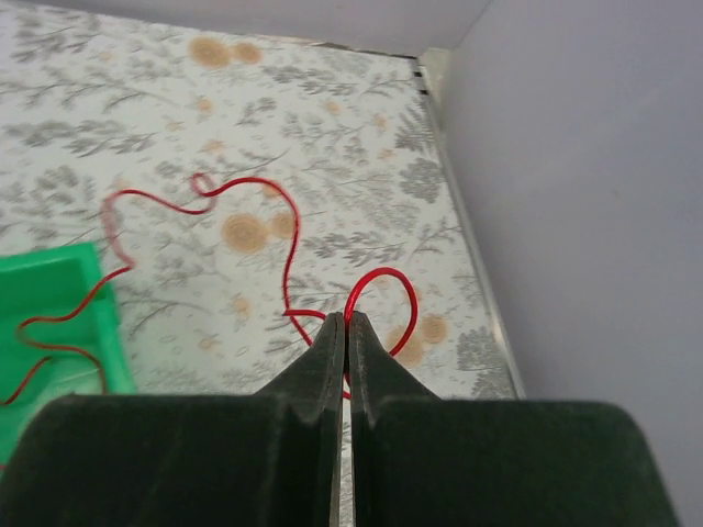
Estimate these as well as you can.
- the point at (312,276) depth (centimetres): 39.8
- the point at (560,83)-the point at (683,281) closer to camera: point at (683,281)
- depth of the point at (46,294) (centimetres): 27.7
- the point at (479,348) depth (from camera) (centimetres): 44.4
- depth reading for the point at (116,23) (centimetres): 40.7
